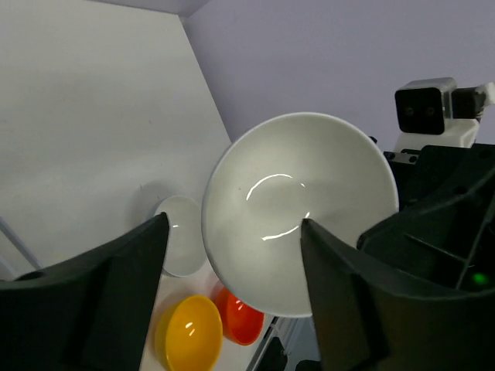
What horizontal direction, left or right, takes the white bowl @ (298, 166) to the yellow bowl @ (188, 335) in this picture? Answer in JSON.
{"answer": "left"}

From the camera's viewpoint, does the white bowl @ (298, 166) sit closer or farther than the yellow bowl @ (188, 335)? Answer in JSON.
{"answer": "closer"}

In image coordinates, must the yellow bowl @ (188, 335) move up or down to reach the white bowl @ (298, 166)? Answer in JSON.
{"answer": "up"}

